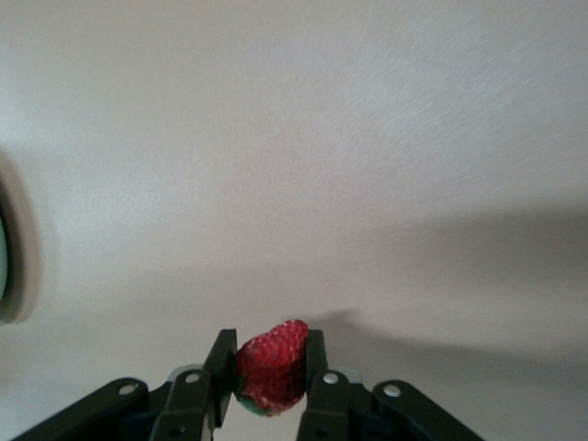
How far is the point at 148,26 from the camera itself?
19.7 centimetres

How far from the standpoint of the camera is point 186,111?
0.193 m

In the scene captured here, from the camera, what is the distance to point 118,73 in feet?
0.705

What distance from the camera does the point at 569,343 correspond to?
12.4 cm

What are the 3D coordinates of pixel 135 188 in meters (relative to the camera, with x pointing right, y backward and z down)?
(-0.102, -0.224, -0.021)

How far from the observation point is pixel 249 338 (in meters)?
0.197

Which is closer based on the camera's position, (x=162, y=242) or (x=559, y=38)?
(x=559, y=38)

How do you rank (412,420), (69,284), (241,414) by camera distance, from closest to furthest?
(412,420)
(241,414)
(69,284)

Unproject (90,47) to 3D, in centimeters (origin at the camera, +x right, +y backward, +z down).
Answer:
(-13.0, -22.3, -11.1)

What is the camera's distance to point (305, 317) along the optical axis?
17.7cm

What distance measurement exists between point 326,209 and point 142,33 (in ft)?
0.485

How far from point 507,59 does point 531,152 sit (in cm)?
3.3

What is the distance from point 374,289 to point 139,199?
6.14 inches

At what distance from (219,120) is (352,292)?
109 mm

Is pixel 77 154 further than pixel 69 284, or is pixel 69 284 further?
pixel 69 284

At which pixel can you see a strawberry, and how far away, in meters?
(271,366), 0.132 meters

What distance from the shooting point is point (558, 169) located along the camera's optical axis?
4.64 inches

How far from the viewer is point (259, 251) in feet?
0.604
